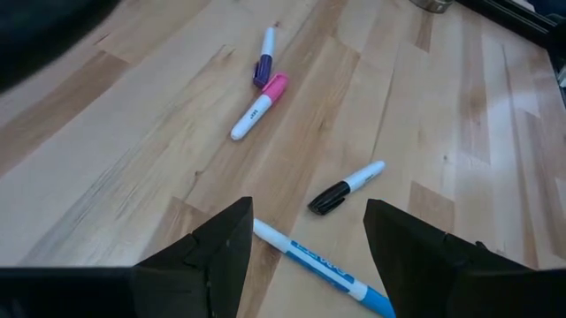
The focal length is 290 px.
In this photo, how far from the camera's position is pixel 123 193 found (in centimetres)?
18.6

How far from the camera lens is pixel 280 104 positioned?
26.5 centimetres

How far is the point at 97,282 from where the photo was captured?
0.035m

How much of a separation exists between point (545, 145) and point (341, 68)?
28.5 cm

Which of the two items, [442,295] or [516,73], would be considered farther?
[516,73]

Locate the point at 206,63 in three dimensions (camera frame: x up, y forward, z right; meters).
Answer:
(0.091, 0.265, -0.073)

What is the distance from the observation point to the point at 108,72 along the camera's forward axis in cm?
22.9

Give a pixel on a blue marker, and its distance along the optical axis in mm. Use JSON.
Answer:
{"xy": [323, 266], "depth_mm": 190}

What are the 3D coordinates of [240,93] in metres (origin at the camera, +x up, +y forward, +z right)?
(0.062, 0.258, -0.040)

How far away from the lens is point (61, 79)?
0.701 ft

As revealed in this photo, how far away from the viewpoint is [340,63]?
1.059ft

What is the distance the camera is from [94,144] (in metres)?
0.196

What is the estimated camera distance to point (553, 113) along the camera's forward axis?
40.9cm

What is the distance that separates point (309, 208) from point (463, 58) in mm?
364

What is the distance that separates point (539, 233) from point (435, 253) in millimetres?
304

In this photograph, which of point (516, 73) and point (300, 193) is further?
point (516, 73)

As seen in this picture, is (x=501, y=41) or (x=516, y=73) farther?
(x=501, y=41)

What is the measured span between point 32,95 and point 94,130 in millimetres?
50
